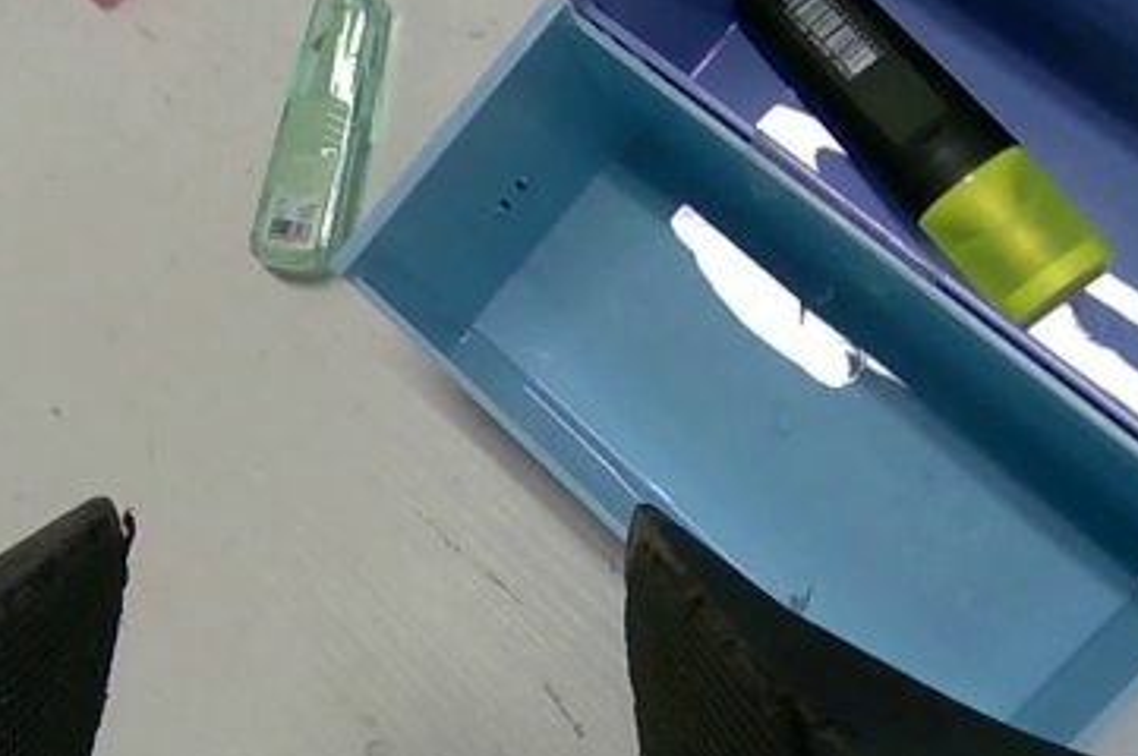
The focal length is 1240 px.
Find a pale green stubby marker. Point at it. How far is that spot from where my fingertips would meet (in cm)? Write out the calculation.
Where the fingertips would meet: pixel (370, 531), depth ≈ 14.9 cm
Pale green stubby marker: pixel (342, 61), depth ≈ 34.5 cm
Ahead = object depth − fingertip depth = 34.5 − 14.9 = 19.6 cm
Right of the fingertips ≈ -1.6 cm
Down from the fingertips ≈ -10.9 cm
Total distance = √(ahead² + right² + down²) = √(19.6² + (-1.6)² + (-10.9)²) = 22.5 cm
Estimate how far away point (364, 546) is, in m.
0.336
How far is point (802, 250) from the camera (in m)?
0.282
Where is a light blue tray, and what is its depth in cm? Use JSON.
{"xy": [707, 351], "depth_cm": 30.4}
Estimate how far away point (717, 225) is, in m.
0.306
